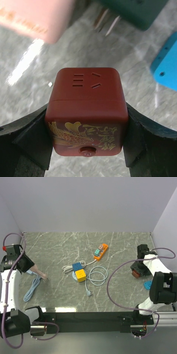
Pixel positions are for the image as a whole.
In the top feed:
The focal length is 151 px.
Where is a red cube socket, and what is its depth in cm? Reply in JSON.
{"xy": [86, 89], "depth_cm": 11.1}
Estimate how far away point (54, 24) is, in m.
0.108
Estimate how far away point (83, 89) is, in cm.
11.1
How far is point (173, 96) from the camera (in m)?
0.212
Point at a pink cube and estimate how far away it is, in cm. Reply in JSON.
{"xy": [30, 11], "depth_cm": 10.1}
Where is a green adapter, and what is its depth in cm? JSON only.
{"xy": [133, 7], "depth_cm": 10.1}
